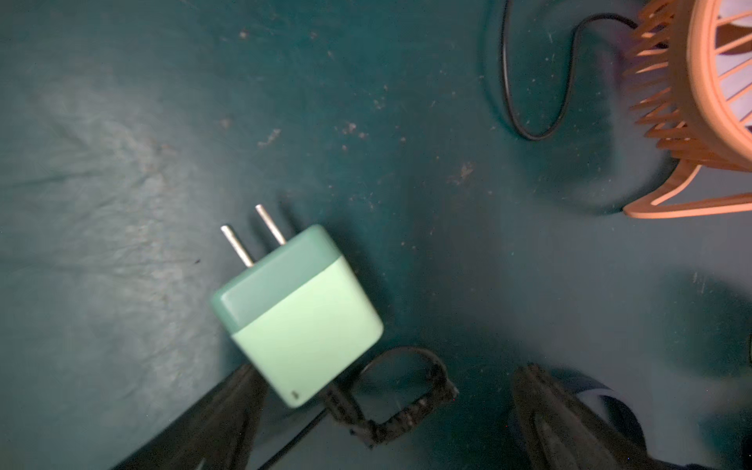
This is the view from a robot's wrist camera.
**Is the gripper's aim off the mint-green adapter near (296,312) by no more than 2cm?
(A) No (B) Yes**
A

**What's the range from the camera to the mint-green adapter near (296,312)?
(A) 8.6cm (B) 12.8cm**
A

